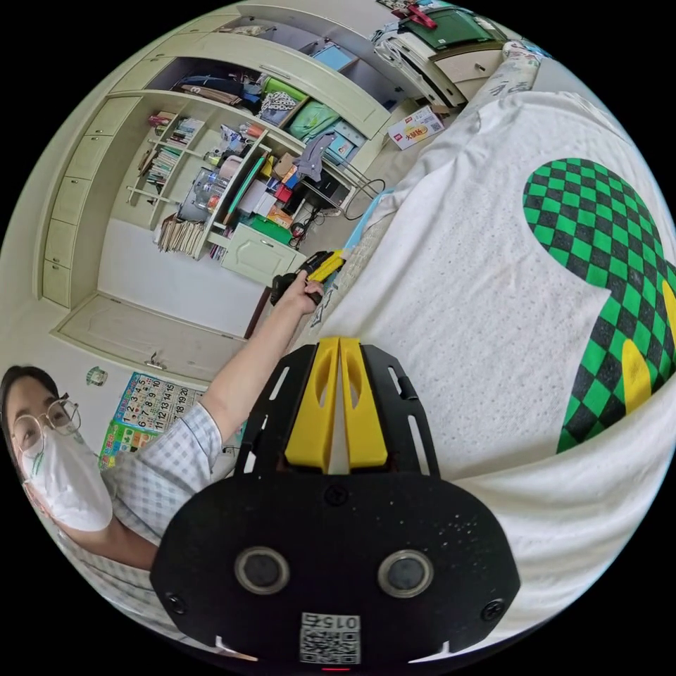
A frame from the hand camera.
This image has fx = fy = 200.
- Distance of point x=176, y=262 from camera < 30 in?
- nope
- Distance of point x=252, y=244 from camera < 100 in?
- yep
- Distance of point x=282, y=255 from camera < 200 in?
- yep
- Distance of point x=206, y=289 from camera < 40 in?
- nope
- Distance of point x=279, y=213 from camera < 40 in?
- nope
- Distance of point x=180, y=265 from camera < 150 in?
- yep
